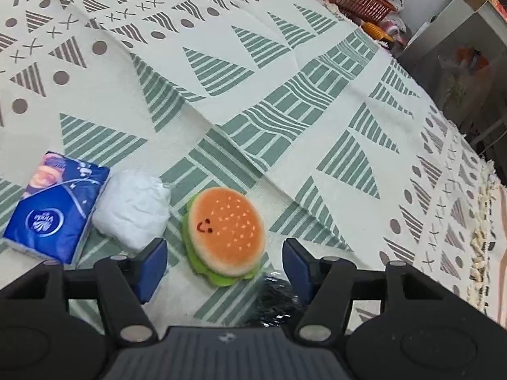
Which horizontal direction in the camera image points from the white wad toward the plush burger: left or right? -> right
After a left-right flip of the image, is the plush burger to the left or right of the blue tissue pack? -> left
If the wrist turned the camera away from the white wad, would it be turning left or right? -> right
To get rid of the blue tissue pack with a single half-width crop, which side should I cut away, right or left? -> left
